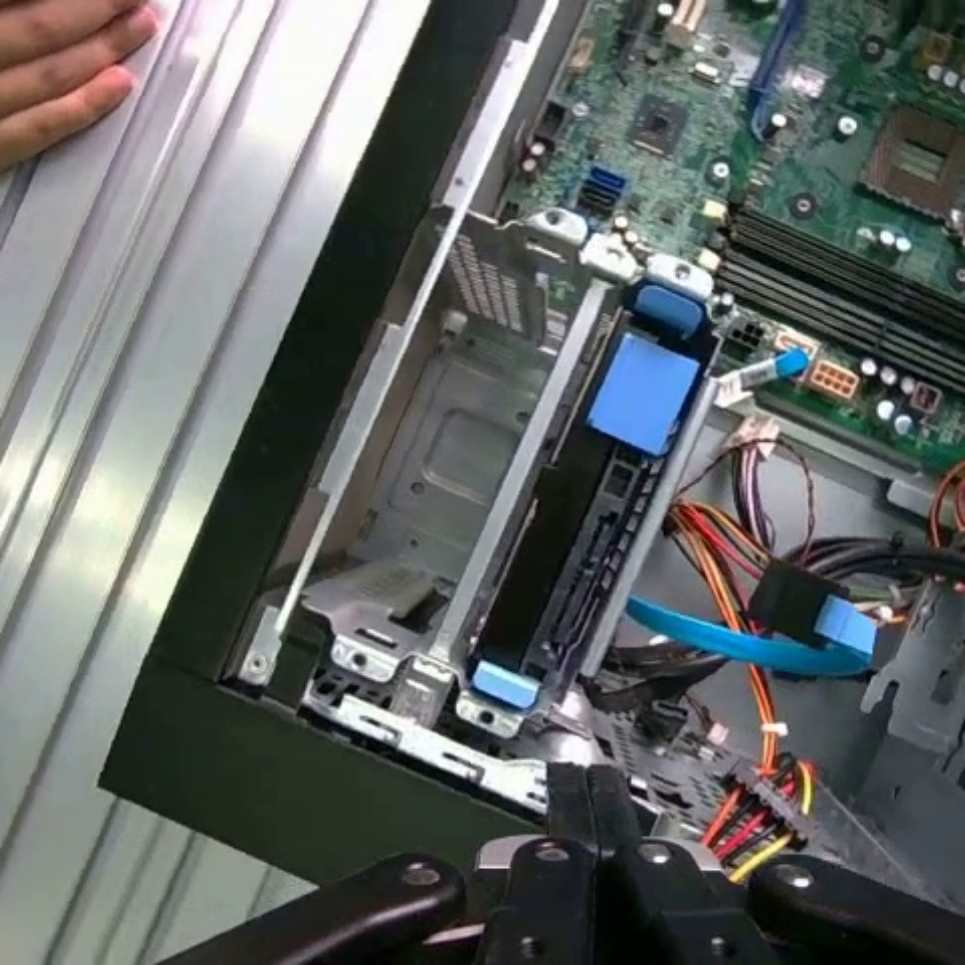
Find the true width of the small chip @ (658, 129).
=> 2.1 cm.
